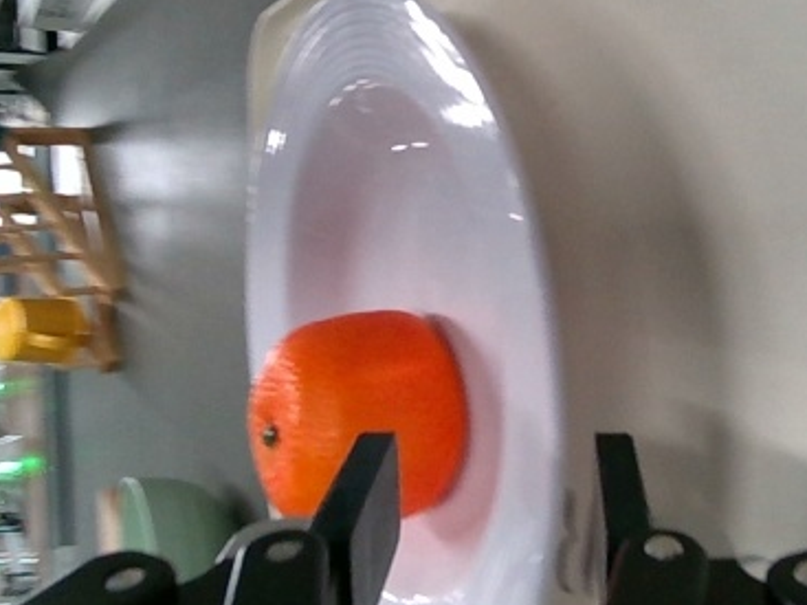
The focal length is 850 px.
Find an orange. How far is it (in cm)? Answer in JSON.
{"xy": [359, 410], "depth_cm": 24.7}
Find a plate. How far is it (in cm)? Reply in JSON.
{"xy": [394, 146], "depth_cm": 29.7}
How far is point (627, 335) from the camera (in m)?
0.210
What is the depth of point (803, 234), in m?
0.166
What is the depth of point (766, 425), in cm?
17.5
